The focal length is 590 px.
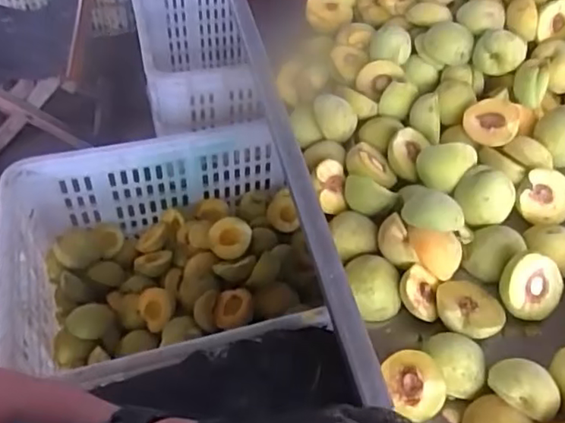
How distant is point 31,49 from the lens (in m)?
1.040

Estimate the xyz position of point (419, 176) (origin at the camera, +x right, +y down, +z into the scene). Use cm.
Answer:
(14.6, -3.8, 62.7)

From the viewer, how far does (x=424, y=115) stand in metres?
0.676

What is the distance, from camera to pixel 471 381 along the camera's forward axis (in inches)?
18.79

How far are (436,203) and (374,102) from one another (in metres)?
0.191

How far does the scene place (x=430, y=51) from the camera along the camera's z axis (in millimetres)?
722

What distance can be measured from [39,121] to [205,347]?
716mm

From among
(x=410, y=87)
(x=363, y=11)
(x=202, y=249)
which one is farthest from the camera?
(x=202, y=249)

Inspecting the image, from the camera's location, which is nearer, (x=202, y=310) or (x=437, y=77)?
(x=437, y=77)

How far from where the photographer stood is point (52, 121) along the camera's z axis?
1152 mm

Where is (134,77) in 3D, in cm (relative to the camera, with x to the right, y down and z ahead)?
(-38.0, -34.4, 151.4)

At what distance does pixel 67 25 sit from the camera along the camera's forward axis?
3.498ft

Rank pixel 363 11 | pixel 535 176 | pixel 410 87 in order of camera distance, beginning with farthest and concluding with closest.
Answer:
pixel 363 11 → pixel 410 87 → pixel 535 176

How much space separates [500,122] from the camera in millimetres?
651

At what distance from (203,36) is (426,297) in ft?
3.092

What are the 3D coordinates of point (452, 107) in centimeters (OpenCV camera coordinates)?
(20.4, -12.5, 70.2)

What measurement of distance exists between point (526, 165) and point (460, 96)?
0.392 feet

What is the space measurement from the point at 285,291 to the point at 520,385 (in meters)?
0.453

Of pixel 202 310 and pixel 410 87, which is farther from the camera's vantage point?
pixel 202 310

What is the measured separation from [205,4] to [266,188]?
1.569 ft

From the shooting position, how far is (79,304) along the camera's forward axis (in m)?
0.908

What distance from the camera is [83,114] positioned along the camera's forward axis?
1.341 meters
